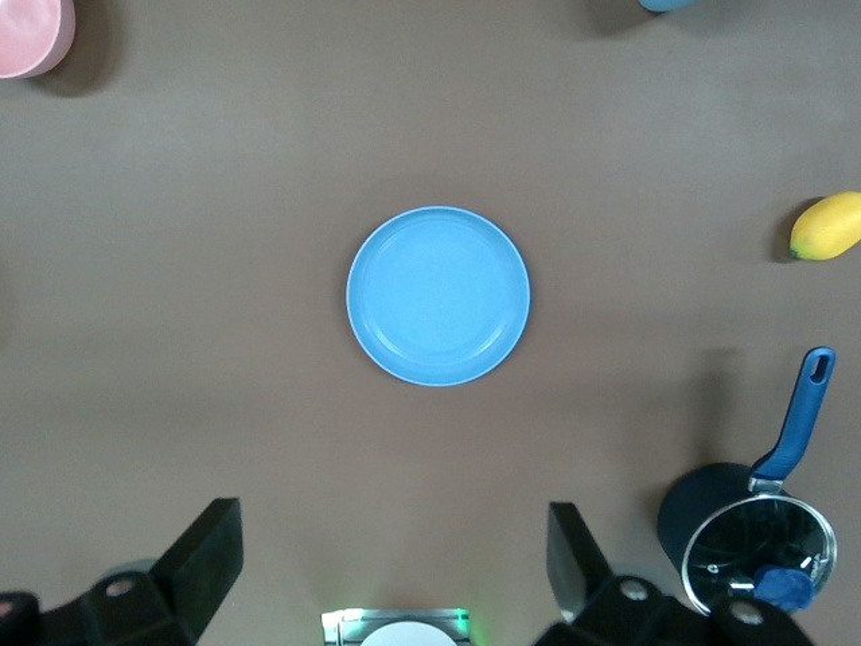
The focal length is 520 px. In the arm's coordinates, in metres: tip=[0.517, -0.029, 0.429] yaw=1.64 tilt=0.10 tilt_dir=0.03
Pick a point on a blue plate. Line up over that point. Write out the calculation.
Blue plate: at (439, 296)
Where the gripper would land: (421, 296)
Gap right in the image ≈ 0.019 m
Gap up in the image ≈ 0.000 m
Image right, in the arm's axes = (cos(yaw), sin(yaw)) = (cos(1.64), sin(1.64)) = (-0.069, 0.998)
Image up, in the arm's axes = (-sin(yaw), cos(yaw)) = (-0.998, -0.069)
Move = gap right · image right + gap up · image up = 0.019 · (-0.069, 0.998) + 0.000 · (-0.998, -0.069) = (-0.001, 0.019) m
Target = tip + move = (0.517, -0.029) + (-0.001, 0.019) = (0.516, -0.010) m
Distance to move = √((-0.001)² + 0.019²) = 0.019 m
Lined up to begin with (within 0.02 m)? 0.019 < 0.02, so yes
